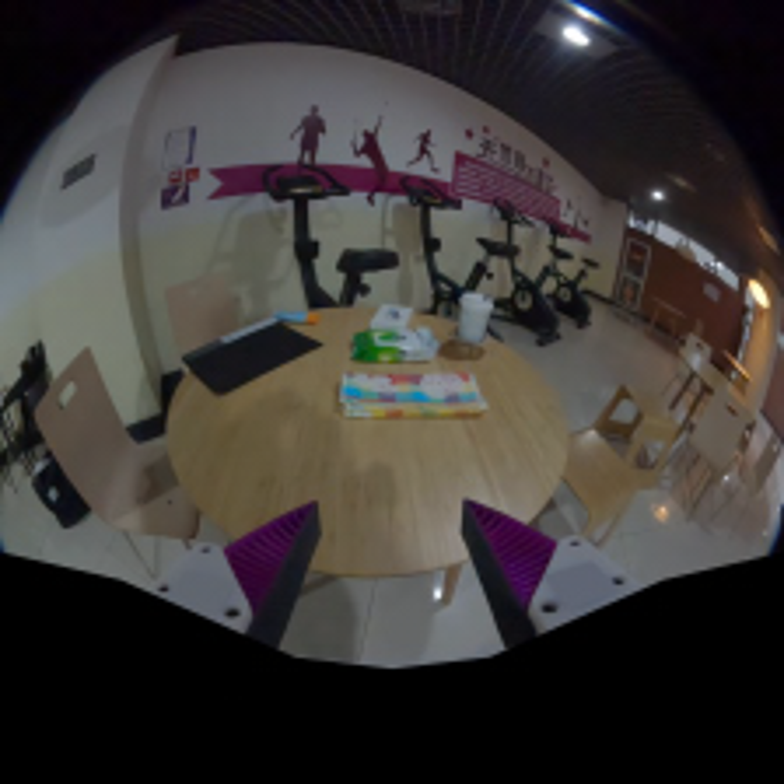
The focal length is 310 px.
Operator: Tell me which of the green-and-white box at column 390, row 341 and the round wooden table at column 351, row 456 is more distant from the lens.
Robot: The green-and-white box lies farther out.
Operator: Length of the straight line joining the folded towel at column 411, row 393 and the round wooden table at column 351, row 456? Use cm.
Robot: Roughly 19.3 centimeters in a straight line.
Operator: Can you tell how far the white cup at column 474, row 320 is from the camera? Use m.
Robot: 0.764 meters or so.
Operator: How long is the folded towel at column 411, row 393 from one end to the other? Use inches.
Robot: About 11.2 inches, I think.
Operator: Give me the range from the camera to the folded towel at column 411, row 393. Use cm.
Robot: The folded towel at column 411, row 393 sits about 60.7 centimeters away.
